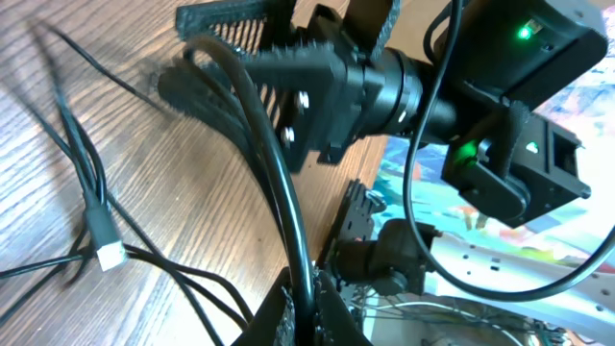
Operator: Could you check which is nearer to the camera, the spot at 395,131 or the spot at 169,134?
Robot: The spot at 395,131 is the nearer one.
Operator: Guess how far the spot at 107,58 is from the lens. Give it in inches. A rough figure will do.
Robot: 13 in from the camera.
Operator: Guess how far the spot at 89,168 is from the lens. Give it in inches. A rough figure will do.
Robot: Approximately 12 in.
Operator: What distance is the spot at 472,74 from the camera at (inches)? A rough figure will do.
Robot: Estimated at 8 in.
